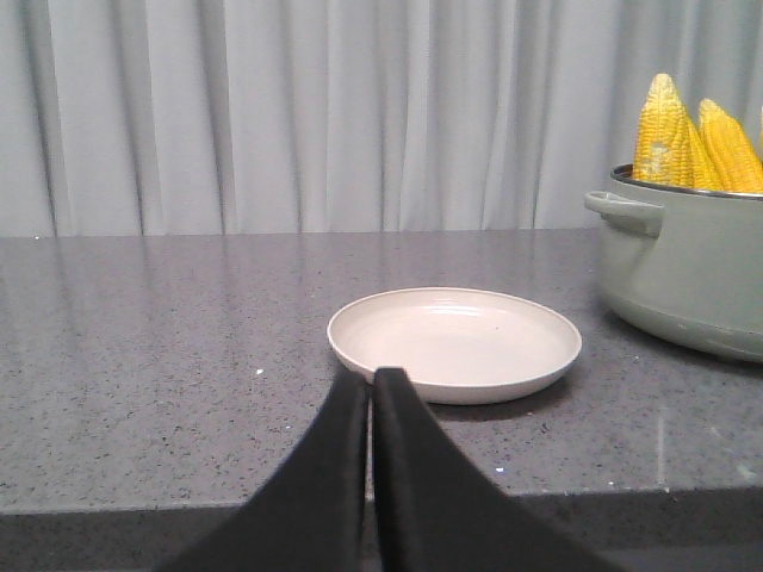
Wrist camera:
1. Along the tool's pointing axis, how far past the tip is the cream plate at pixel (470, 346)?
About 32.3 centimetres
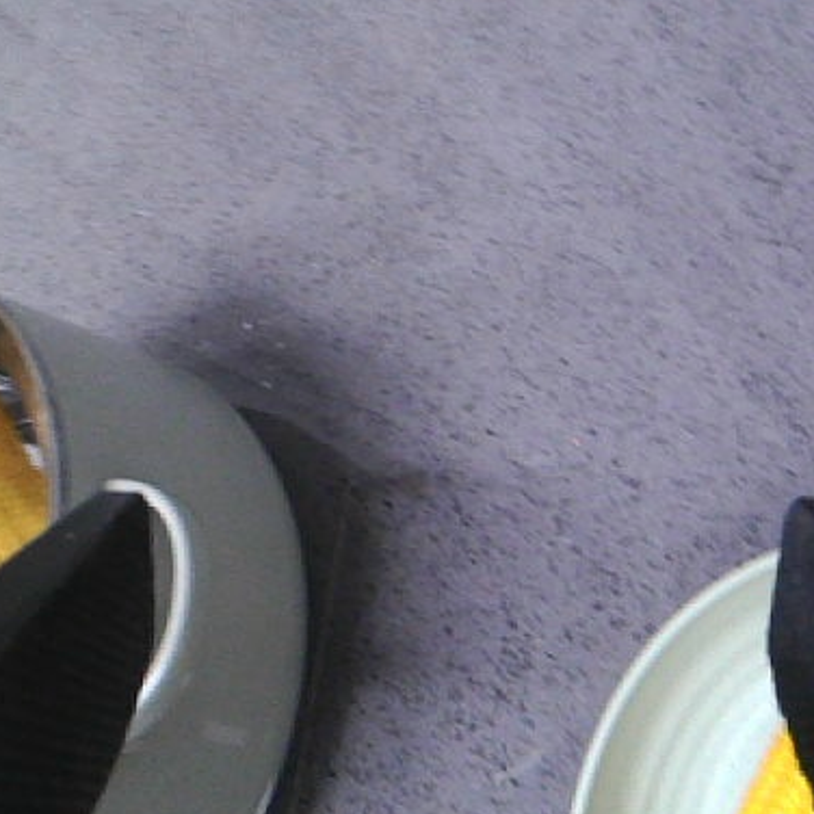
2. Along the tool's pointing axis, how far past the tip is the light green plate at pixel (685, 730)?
About 14.7 centimetres
